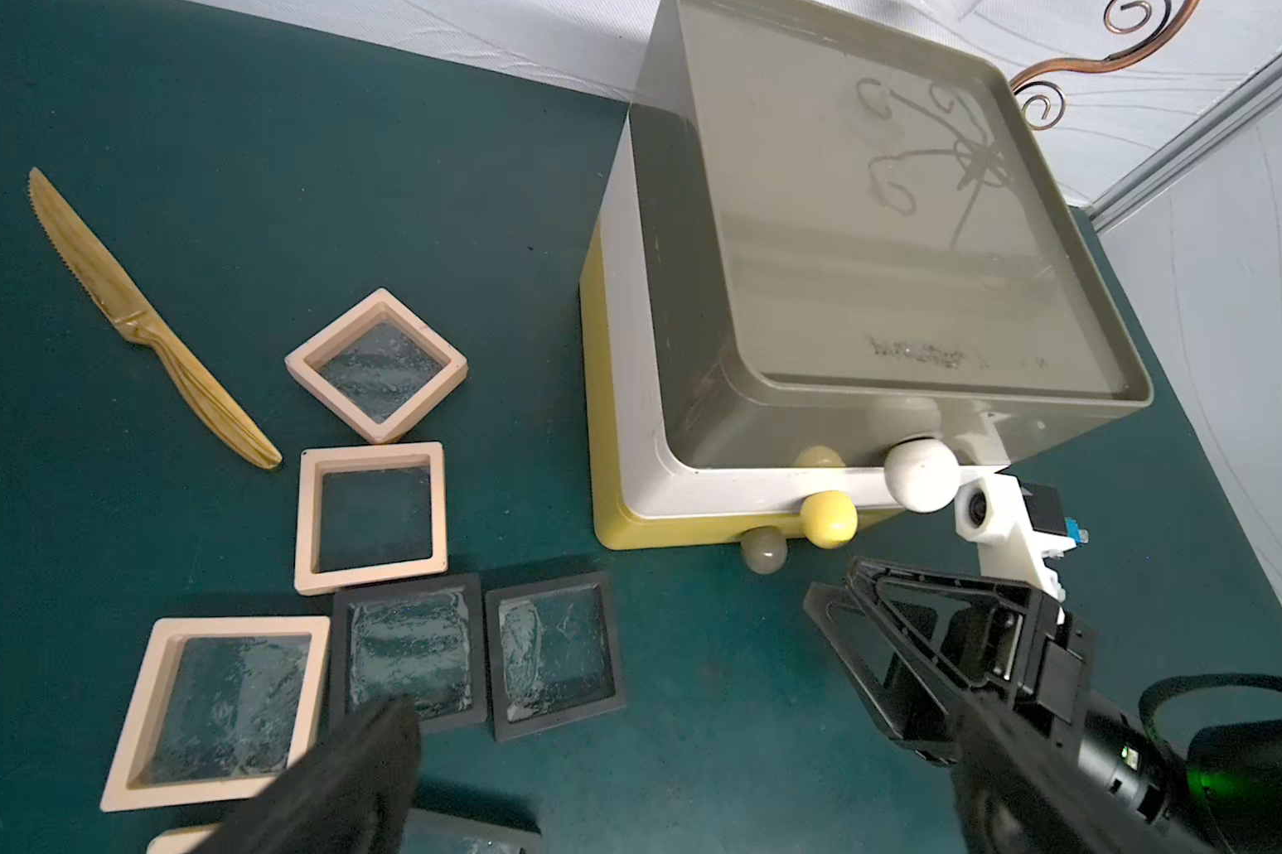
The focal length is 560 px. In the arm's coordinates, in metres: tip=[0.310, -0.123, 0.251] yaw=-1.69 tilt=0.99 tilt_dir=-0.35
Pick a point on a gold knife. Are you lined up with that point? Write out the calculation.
Gold knife: pixel (82, 252)
Where the gripper would land if lowered vertically: (538, 728)
Gap right in the picture ≈ -0.275 m
Gap up in the picture ≈ 0.220 m
Picture right, in the arm's axes = (cos(yaw), sin(yaw)) = (cos(-1.69), sin(-1.69)) = (-0.119, -0.993)
Picture up, in the arm's axes = (-sin(yaw), cos(yaw)) = (0.993, -0.119)
Move = gap right × picture right + gap up × picture up = -0.275 × (-0.119, -0.993) + 0.220 × (0.993, -0.119) = (0.251, 0.247) m
Target = tip + move = (0.310, -0.123) + (0.251, 0.247) = (0.561, 0.124) m
Length of the move = √(0.251² + 0.247²) = 0.352 m
Lined up (within 0.02 m)? 0.352 ≥ 0.02, so no
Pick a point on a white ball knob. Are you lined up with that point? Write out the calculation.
White ball knob: pixel (921, 462)
Where the gripper would land if lowered vertically: (538, 728)
Gap right in the picture ≈ 0.123 m
Gap up in the picture ≈ 0.089 m
Picture right, in the arm's axes = (cos(yaw), sin(yaw)) = (cos(-1.69), sin(-1.69)) = (-0.119, -0.993)
Picture up, in the arm's axes = (-sin(yaw), cos(yaw)) = (0.993, -0.119)
Move = gap right × picture right + gap up × picture up = 0.123 × (-0.119, -0.993) + 0.089 × (0.993, -0.119) = (0.074, -0.133) m
Target = tip + move = (0.310, -0.123) + (0.074, -0.133) = (0.384, -0.256) m
Length of the move = √(0.074² + (-0.133)²) = 0.152 m
Lined up (within 0.02 m)? 0.152 ≥ 0.02, so no
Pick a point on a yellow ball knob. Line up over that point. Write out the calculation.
Yellow ball knob: pixel (828, 507)
Where the gripper would land if lowered vertically: (538, 728)
Gap right in the picture ≈ 0.123 m
Gap up in the picture ≈ 0.093 m
Picture right, in the arm's axes = (cos(yaw), sin(yaw)) = (cos(-1.69), sin(-1.69)) = (-0.119, -0.993)
Picture up, in the arm's axes = (-sin(yaw), cos(yaw)) = (0.993, -0.119)
Move = gap right × picture right + gap up × picture up = 0.123 × (-0.119, -0.993) + 0.093 × (0.993, -0.119) = (0.078, -0.133) m
Target = tip + move = (0.310, -0.123) + (0.078, -0.133) = (0.388, -0.256) m
Length of the move = √(0.078² + (-0.133)²) = 0.154 m
Lined up to begin with (within 0.02 m)? 0.154 ≥ 0.02, so no
